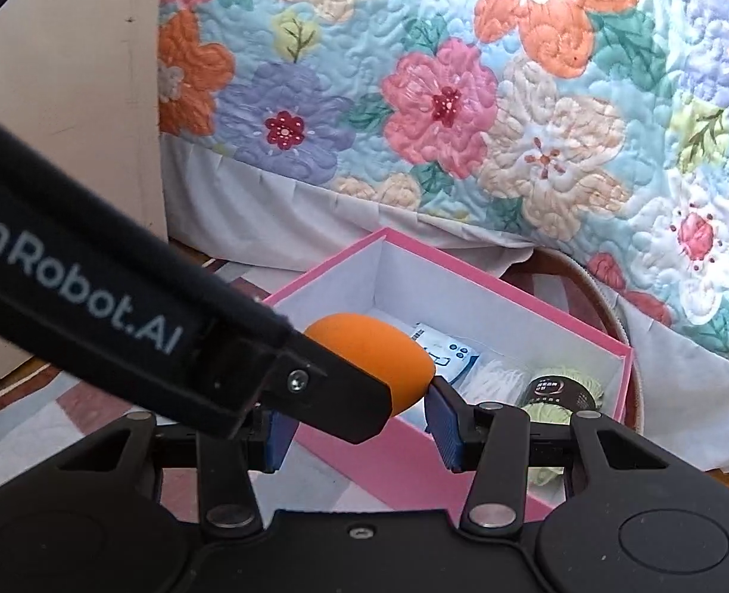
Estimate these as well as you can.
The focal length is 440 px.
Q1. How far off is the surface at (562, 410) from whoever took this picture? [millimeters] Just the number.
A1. 337

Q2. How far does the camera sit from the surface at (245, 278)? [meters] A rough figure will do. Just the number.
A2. 0.54

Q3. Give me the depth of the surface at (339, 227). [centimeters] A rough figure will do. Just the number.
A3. 52

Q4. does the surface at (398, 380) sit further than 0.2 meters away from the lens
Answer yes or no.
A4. No

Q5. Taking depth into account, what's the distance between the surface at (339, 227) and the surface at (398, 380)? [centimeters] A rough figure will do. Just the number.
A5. 41

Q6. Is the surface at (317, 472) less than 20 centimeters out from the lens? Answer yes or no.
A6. No

